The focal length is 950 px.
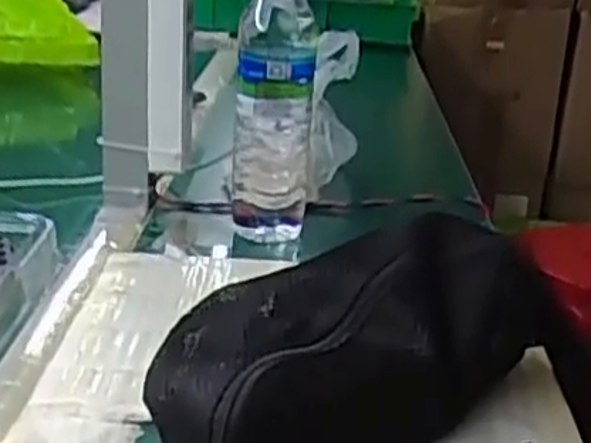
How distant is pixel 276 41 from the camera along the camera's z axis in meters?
0.724

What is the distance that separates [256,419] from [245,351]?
44mm

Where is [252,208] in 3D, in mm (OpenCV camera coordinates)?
(-34, -11, 759)

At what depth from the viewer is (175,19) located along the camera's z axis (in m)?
0.738

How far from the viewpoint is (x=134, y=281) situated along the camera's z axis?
2.240ft

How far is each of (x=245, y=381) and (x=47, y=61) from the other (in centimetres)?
96.2

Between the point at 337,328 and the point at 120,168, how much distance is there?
14.94 inches

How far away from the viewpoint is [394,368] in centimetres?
48.3

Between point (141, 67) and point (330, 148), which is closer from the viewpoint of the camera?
point (141, 67)

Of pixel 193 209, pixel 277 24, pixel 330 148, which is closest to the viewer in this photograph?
pixel 277 24

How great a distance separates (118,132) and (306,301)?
0.355 m

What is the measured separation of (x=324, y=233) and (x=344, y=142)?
0.492 feet

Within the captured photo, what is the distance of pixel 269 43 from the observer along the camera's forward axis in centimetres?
72.2

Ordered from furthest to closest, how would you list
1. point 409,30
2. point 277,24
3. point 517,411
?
point 409,30
point 277,24
point 517,411

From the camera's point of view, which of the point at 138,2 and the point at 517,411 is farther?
the point at 138,2

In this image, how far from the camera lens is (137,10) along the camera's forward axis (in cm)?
73.9

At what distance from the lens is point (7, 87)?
130.6cm

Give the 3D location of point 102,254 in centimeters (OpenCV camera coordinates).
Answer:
(-14.4, 2.5, 71.0)

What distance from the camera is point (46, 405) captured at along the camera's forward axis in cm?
52.1

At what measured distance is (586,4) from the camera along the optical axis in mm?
2206

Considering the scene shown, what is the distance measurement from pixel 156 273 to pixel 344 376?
0.262 metres

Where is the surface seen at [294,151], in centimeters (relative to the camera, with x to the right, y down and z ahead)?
(-0.1, -5.6, 76.4)
